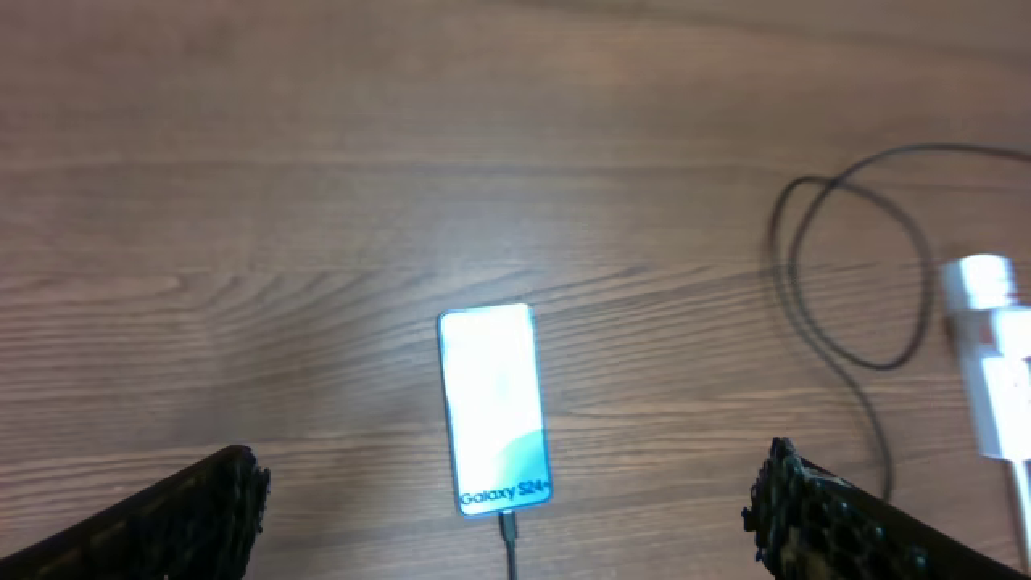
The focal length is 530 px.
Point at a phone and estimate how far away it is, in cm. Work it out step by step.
Location: (488, 345)
Opposite edges: (483, 308), (506, 510)
Span in the image = √((506 - 483)² + (510 - 308)²) = 203 px
Real span ≈ 15.7 cm
Distance = focal length · real span / span in the image = 530 · 15.7 / 203 = 41.0 cm
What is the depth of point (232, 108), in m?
0.405
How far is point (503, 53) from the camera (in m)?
0.469
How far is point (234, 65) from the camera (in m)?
0.410
